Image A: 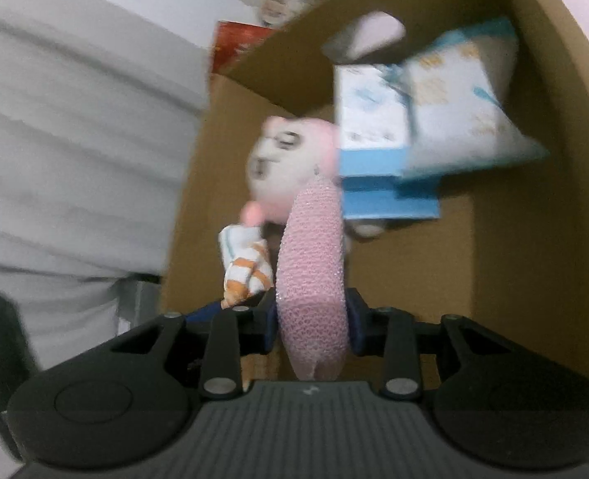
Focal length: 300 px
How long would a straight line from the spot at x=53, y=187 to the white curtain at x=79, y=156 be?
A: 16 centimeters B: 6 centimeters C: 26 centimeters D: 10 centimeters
A
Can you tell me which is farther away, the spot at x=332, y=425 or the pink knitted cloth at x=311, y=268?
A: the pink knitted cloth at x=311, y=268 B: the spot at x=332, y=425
A
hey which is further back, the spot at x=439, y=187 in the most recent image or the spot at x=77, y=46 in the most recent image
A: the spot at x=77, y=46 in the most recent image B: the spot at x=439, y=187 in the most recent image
A
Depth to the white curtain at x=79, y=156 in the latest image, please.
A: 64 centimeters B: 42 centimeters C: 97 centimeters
C
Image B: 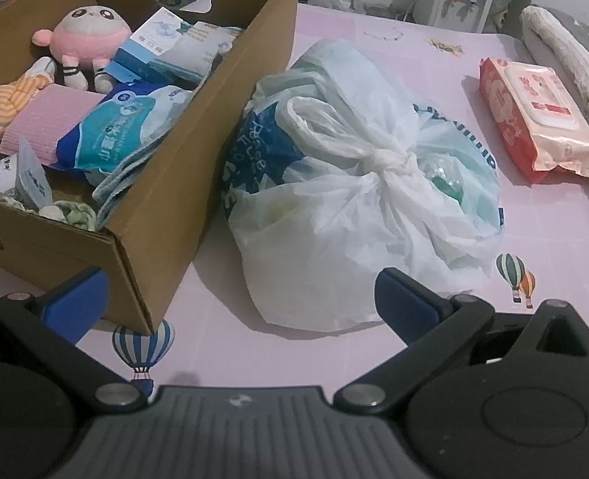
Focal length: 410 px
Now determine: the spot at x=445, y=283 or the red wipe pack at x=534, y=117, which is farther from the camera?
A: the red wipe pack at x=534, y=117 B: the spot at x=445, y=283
A
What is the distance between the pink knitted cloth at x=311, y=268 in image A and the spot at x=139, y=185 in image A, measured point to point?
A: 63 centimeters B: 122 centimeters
B
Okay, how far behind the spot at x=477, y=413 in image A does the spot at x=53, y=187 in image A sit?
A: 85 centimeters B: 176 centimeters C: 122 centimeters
A
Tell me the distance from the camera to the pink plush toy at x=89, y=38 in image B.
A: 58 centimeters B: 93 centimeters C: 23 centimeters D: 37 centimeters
D
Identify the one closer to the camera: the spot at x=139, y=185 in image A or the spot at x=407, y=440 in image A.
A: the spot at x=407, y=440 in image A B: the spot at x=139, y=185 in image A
A
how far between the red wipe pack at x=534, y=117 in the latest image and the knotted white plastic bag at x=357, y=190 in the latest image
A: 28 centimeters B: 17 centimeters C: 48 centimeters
A
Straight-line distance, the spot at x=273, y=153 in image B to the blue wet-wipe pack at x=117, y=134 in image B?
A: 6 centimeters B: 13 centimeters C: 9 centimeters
B
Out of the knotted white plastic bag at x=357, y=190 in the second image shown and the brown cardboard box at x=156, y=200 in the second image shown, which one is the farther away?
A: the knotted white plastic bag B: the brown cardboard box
A
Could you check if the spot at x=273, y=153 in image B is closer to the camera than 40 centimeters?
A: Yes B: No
A
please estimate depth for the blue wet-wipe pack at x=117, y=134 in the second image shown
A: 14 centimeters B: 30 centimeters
B
